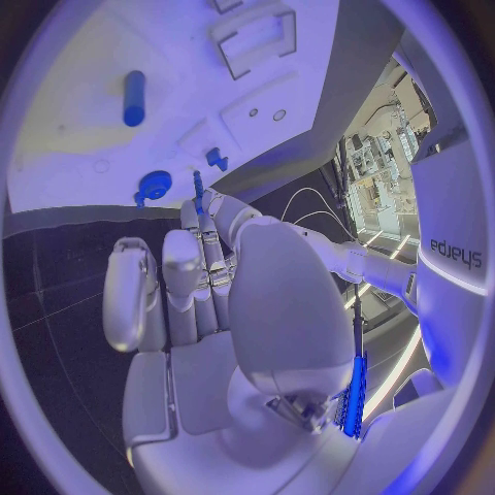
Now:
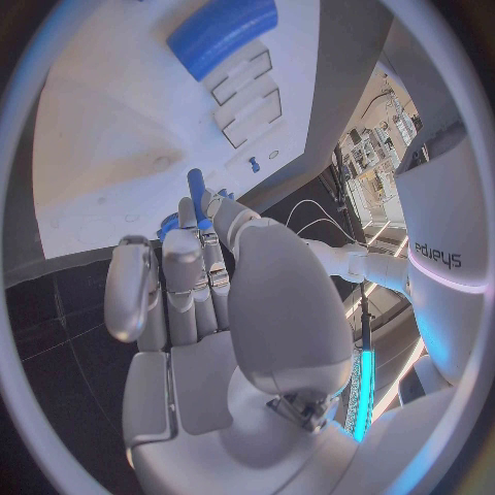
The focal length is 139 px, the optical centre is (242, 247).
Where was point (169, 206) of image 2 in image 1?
[151, 160]
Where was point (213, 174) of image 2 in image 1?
[204, 122]
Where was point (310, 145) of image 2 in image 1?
[319, 122]
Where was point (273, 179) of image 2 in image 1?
[274, 156]
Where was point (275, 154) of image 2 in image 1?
[281, 115]
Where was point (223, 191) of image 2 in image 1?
[215, 151]
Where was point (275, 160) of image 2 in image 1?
[280, 125]
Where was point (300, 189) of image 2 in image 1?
[300, 179]
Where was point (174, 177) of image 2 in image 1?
[155, 114]
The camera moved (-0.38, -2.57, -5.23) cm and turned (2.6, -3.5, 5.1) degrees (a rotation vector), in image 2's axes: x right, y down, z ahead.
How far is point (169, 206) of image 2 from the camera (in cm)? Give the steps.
Match in image 1: (151, 160)
Lens distortion: too large to triangulate
Estimated depth ≈ 22.3 cm
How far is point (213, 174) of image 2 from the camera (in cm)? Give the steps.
Match in image 1: (204, 122)
Lens distortion: too large to triangulate
Estimated depth ≈ 21.4 cm
